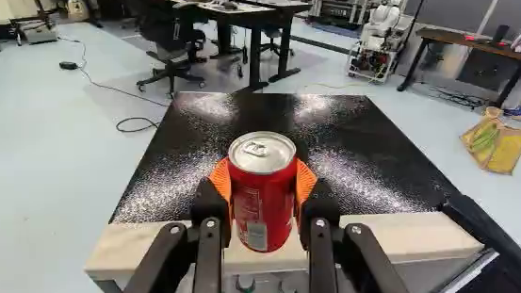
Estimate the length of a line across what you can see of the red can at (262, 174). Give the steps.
Actual span ~ 11.1 cm
Endpoints: (262, 132), (262, 252)
Span in the image = 252 - 132 = 120 px
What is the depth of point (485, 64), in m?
2.421
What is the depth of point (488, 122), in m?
1.713
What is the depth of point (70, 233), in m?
1.008
